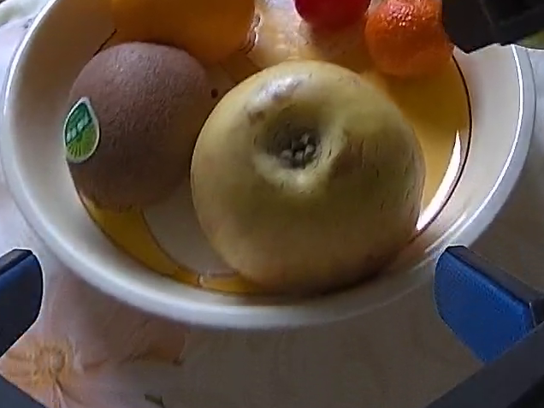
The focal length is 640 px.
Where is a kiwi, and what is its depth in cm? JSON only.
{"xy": [138, 125], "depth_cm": 20.3}
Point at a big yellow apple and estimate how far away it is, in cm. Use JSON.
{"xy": [305, 171], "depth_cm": 16.4}
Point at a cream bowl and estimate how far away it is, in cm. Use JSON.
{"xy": [31, 59], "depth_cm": 24.1}
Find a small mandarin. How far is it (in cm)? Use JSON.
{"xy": [408, 34], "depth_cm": 22.9}
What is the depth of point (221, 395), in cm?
18.7
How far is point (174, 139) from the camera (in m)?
0.207
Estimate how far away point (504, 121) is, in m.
0.207
